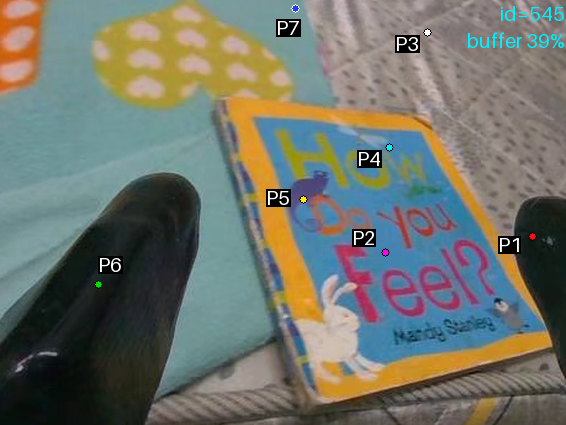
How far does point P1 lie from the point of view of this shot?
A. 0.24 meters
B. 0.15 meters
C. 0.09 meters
C. 0.09 meters
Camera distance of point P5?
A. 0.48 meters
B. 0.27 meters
B. 0.27 meters
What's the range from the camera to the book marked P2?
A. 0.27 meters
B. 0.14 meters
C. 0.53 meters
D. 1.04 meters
A. 0.27 meters
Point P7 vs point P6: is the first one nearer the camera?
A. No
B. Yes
A. No
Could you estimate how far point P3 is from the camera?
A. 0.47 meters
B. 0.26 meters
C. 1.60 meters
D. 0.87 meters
A. 0.47 meters
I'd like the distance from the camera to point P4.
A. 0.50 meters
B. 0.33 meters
B. 0.33 meters
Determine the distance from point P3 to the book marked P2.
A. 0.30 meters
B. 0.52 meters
A. 0.30 meters
